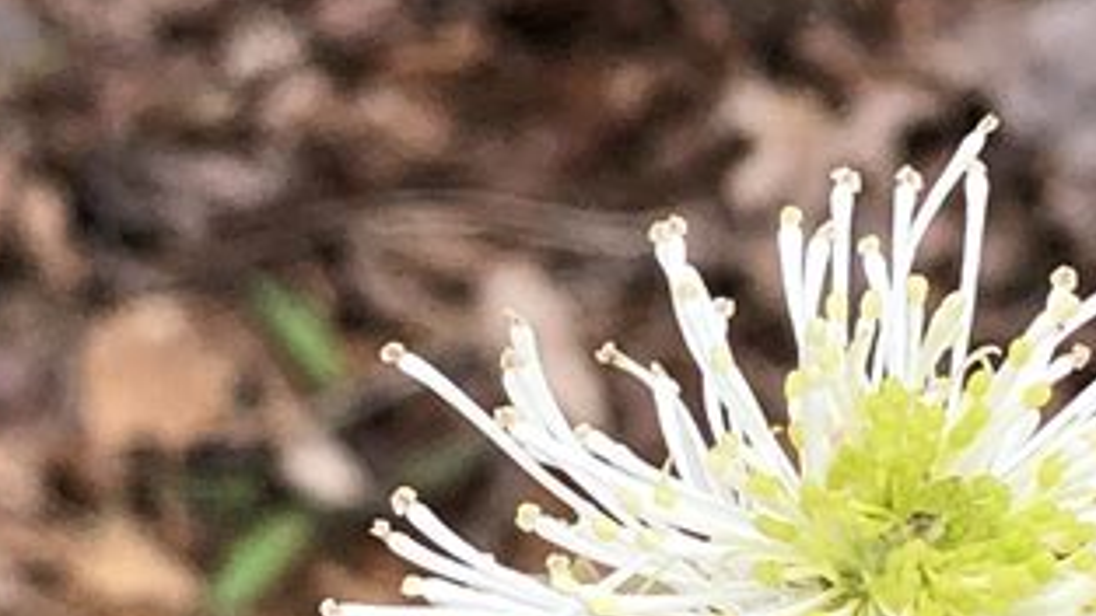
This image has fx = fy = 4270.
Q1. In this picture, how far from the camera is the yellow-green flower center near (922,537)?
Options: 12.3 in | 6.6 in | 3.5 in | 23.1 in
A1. 6.6 in

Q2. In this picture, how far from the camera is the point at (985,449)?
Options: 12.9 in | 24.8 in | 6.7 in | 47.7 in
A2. 6.7 in

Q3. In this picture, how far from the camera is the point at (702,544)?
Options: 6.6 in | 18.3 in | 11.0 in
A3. 6.6 in

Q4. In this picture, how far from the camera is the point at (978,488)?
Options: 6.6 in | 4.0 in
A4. 6.6 in

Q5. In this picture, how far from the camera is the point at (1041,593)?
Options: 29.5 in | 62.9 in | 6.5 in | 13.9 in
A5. 6.5 in

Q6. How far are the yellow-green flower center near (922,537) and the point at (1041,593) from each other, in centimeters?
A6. 0.5 cm

